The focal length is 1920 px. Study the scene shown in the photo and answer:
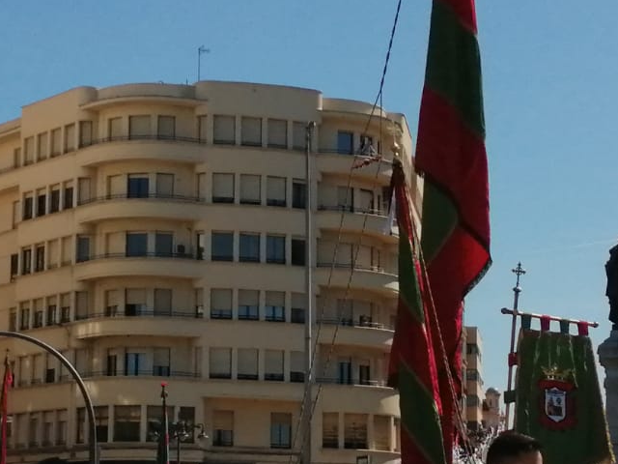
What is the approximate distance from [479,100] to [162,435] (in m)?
42.2

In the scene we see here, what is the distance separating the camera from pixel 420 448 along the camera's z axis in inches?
377

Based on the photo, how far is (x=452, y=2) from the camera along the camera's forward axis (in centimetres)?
1000

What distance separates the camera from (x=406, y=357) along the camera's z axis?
972 cm

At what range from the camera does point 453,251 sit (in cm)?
977

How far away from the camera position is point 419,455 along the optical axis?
9583 mm

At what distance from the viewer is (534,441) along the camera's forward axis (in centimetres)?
644

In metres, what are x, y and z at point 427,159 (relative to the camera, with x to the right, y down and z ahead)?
(0.59, -0.37, 9.66)

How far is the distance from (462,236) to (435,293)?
37cm

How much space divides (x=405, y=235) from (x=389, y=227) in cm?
233

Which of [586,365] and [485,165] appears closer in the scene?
[485,165]

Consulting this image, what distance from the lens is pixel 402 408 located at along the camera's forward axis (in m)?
9.71

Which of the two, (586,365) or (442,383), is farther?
(586,365)

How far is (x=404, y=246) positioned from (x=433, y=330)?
0.46m

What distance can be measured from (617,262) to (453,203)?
3434 centimetres

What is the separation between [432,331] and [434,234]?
1.66 feet

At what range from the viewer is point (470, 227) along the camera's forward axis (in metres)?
9.76

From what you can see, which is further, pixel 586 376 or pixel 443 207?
pixel 586 376

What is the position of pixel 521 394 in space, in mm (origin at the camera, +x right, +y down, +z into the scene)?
(4929, 3774, 44859)

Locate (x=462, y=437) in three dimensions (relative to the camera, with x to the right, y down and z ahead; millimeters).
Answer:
(804, 1080, 10167)

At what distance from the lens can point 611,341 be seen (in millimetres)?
42569
